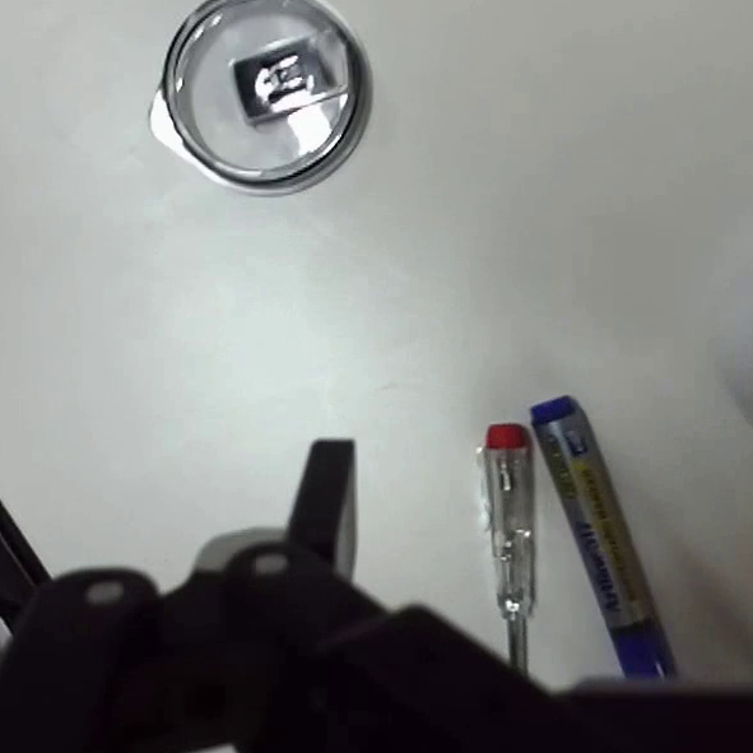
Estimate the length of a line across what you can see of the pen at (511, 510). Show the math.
True span ~ 9.4 cm
Edges: (501, 423), (528, 652)
Span in pixels = sqrt((528 - 501)**2 + (652 - 423)**2) = 231 px
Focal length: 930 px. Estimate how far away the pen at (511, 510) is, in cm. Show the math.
Distance from the camera = focal length * true span / span in pixels = 930 * 9.4 / 231 = 37.8 cm
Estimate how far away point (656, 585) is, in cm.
37.2
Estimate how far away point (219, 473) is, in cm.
38.8
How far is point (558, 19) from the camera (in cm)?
37.7
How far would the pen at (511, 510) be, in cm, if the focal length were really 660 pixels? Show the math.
Distance from the camera = focal length * true span / span in pixels = 660 * 9.4 / 231 = 26.9 cm
